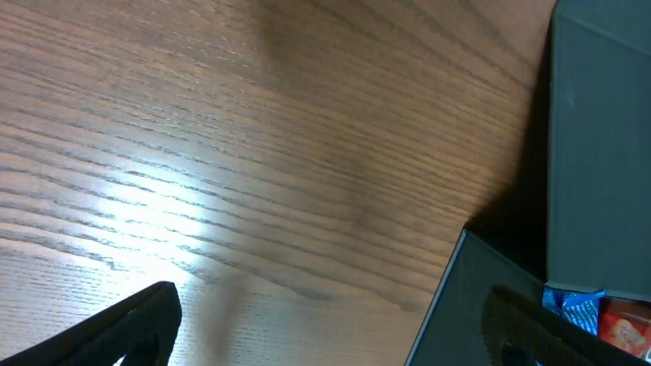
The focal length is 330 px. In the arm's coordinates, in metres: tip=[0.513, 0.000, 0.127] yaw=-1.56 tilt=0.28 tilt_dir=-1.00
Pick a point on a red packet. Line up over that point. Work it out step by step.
Red packet: at (625, 316)
Going straight down, the gripper lands at: (278, 174)
Gap right in the image: about 0.255 m
Gap up in the image: about -0.111 m
Image right, in the arm's axes = (cos(yaw), sin(yaw)) = (cos(-1.56), sin(-1.56)) = (0.011, -1.000)
Image up, in the arm's axes = (-sin(yaw), cos(yaw)) = (1.000, 0.011)
Move = gap right * image right + gap up * image up = 0.255 * (0.011, -1.000) + (-0.111) * (1.000, 0.011) = (-0.108, -0.256) m
Goal = tip + move = (0.513, 0.000) + (-0.108, -0.256) = (0.405, -0.256) m
Distance to move = sqrt((-0.108)^2 + (-0.256)^2) = 0.278 m
Lined up before the move (within 0.02 m)? 0.278 >= 0.02, so no
